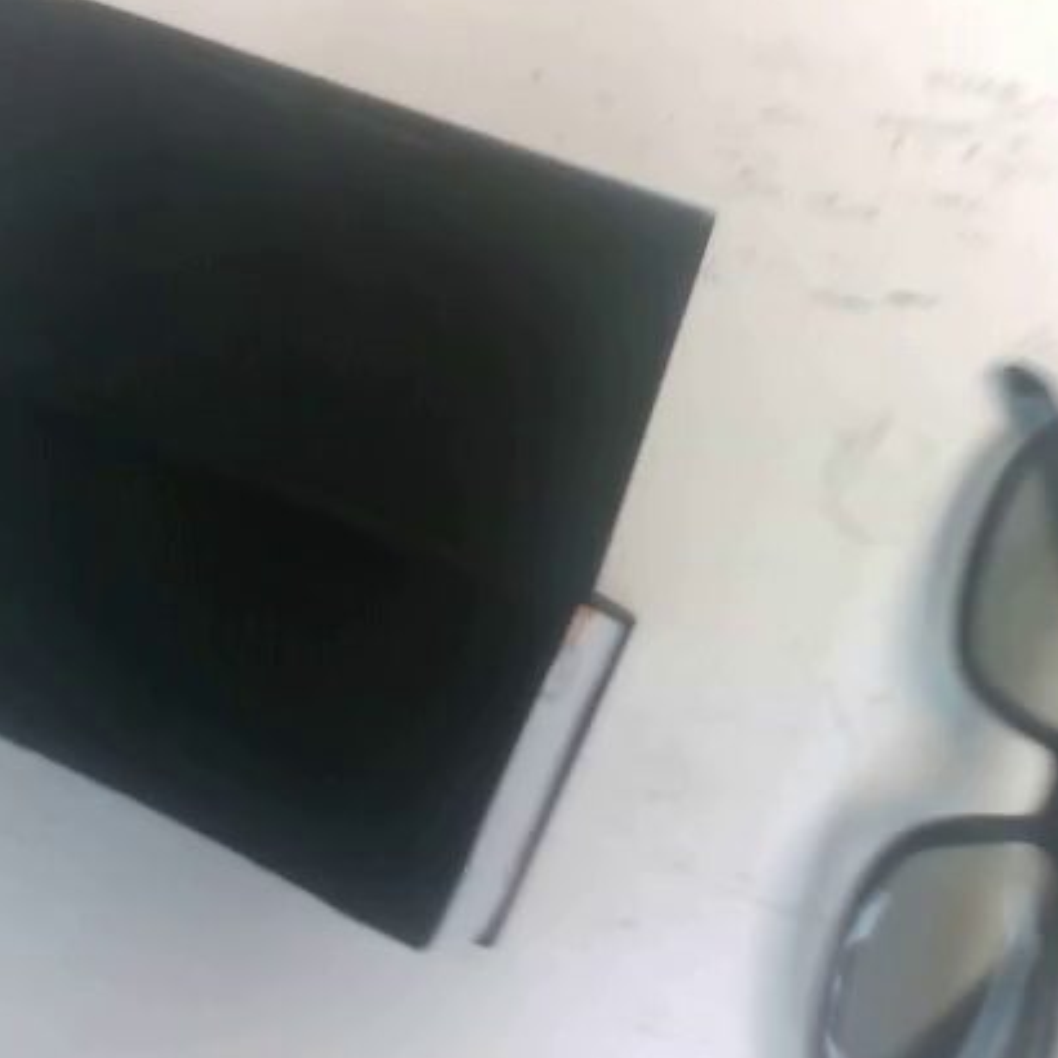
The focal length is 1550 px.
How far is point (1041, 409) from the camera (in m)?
0.298
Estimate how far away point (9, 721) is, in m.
0.285
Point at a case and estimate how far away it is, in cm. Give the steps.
Pixel: (254, 455)
Edge pixels: (75, 770), (308, 78)
Span in pixels = √((308 − 75)² + (770 − 78)²) = 730 px
Actual span ≈ 13.0 cm
Depth = focal length × actual span / span in pixels = 1550 × 13.0 / 730 = 27.6 cm
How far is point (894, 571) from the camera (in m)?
0.297
